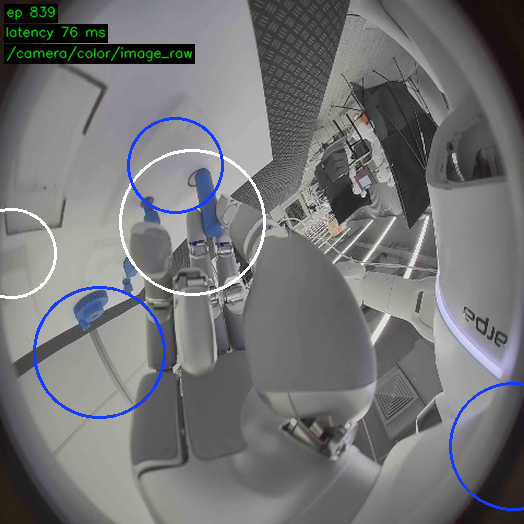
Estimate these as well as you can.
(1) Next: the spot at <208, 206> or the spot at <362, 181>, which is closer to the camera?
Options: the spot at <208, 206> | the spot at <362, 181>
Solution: the spot at <208, 206>
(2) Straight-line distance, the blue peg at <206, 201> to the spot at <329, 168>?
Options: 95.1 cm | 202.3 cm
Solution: 202.3 cm
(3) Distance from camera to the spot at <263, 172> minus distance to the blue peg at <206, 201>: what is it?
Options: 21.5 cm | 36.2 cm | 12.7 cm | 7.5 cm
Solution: 12.7 cm
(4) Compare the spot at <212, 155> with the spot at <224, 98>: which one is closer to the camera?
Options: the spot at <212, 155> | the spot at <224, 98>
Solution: the spot at <224, 98>
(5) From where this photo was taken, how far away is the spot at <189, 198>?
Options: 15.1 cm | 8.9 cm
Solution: 15.1 cm
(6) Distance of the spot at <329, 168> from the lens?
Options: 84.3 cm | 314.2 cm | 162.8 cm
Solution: 162.8 cm
